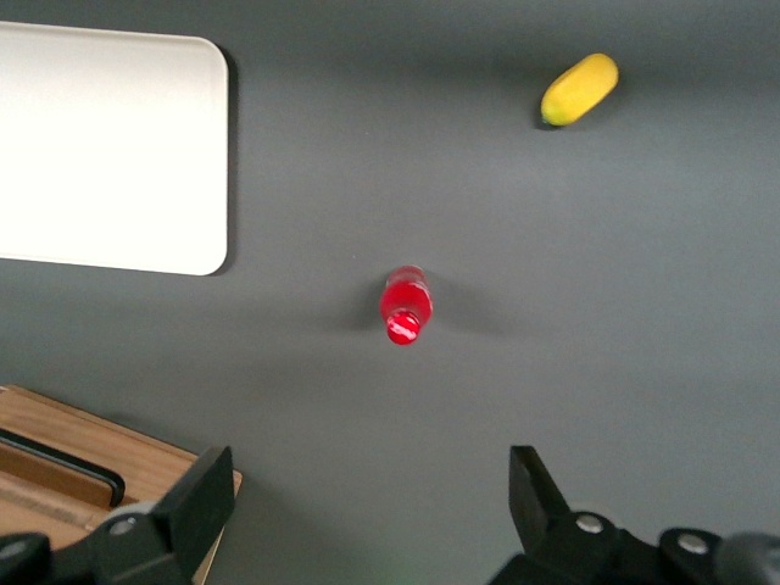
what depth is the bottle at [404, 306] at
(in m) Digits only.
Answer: 0.420
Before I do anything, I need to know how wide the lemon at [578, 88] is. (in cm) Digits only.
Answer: 4.8
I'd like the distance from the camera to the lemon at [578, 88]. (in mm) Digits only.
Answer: 473
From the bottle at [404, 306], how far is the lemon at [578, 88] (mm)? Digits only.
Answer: 288
